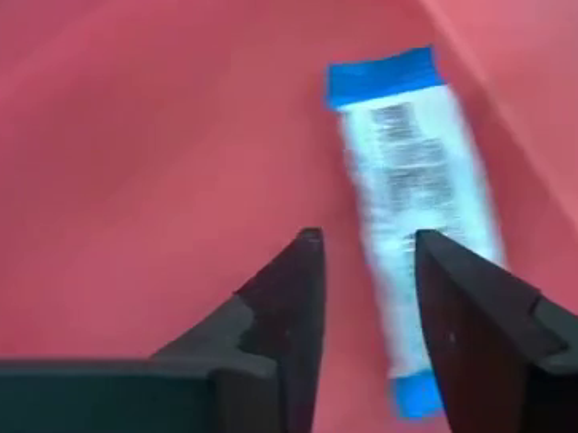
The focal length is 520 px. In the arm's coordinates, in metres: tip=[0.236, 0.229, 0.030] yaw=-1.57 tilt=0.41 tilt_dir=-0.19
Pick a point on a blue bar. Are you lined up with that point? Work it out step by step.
Blue bar: pixel (408, 210)
Going straight down, the gripper lands at: (351, 236)
Offset right in the picture: about 0.013 m
Offset up in the picture: about 0.008 m
Picture right, in the arm's axes = (cos(yaw), sin(yaw)) = (cos(-1.57), sin(-1.57)) = (0.001, -1.000)
Picture up, in the arm's axes = (-sin(yaw), cos(yaw)) = (1.000, 0.001)
Move = offset right * picture right + offset up * picture up = 0.013 * (0.001, -1.000) + 0.008 * (1.000, 0.001) = (0.008, -0.013) m
Goal = tip + move = (0.236, 0.229) + (0.008, -0.013) = (0.244, 0.216) m
Length of the move = sqrt(0.008^2 + (-0.013)^2) = 0.015 m
Lined up (within 0.02 m)? 0.015 < 0.02, so yes
